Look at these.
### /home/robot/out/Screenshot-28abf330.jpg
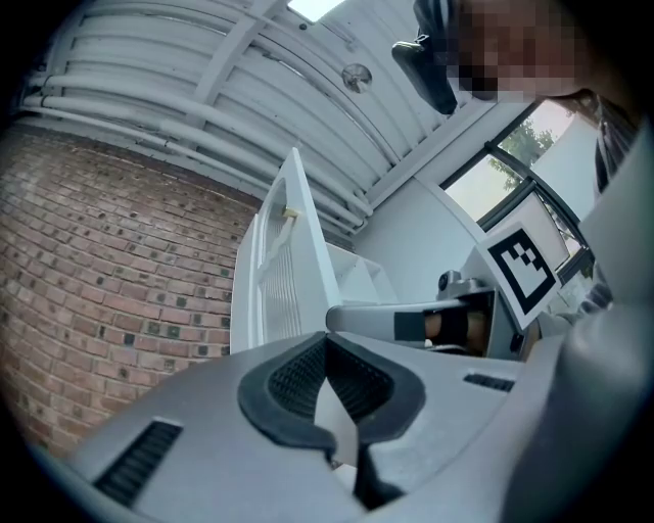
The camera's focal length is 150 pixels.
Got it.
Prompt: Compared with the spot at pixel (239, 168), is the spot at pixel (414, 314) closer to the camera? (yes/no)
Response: Yes.

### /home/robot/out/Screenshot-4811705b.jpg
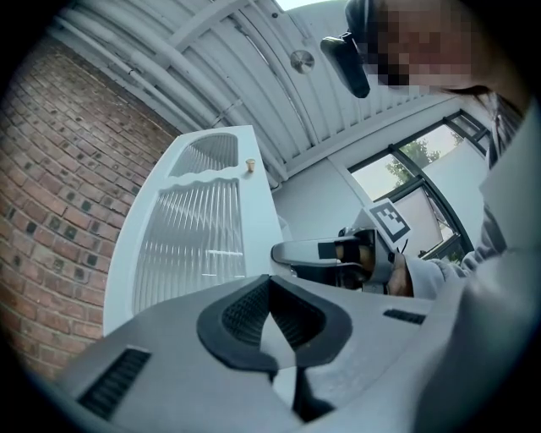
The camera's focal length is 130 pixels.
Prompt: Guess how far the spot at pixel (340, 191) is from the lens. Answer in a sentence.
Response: The spot at pixel (340, 191) sits 132.3cm from the camera.

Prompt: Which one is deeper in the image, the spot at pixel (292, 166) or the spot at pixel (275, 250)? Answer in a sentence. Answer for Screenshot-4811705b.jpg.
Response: Of the two, the spot at pixel (275, 250) and the spot at pixel (292, 166), the farther is the spot at pixel (292, 166).

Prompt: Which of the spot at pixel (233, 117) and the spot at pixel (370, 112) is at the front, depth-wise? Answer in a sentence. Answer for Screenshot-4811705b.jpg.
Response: Looking at the spot at pixel (233, 117) and the spot at pixel (370, 112), the camera sits closer to the spot at pixel (233, 117).

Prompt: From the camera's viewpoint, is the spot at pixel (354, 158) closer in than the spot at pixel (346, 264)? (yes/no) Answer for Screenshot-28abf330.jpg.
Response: No.

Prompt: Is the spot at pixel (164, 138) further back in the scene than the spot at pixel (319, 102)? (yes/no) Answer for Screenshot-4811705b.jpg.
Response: No.

